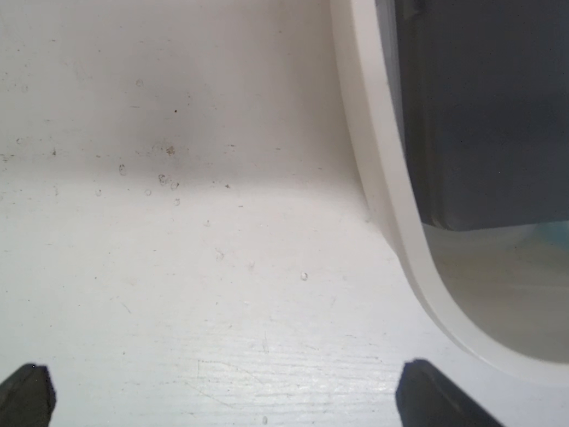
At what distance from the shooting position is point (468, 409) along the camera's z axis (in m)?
0.09

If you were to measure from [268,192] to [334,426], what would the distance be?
0.13 m

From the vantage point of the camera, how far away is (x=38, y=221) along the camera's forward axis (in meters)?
0.18

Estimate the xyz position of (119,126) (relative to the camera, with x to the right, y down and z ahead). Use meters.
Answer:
(-0.089, -0.044, 0.182)

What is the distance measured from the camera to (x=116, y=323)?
19.2 centimetres

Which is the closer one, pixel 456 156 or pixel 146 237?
pixel 456 156

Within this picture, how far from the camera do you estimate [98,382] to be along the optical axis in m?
0.19

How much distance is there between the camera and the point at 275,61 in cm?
19.6

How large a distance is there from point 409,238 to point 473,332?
0.121 ft

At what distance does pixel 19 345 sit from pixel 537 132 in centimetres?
26.9

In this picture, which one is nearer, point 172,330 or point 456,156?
point 456,156

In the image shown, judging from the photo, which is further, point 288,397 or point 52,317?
point 288,397

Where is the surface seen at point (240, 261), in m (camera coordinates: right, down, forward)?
(-0.026, 0.024, 0.203)

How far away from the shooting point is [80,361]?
0.19 meters

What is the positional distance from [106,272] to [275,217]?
0.313 feet

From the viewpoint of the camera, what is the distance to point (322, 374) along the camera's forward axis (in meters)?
0.22

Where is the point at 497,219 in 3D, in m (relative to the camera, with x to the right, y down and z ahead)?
(0.090, 0.001, 0.177)

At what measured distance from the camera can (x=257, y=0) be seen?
19.1 centimetres

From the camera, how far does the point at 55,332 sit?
0.19 meters

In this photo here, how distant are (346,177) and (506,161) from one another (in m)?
0.07

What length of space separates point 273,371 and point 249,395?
1.8 cm
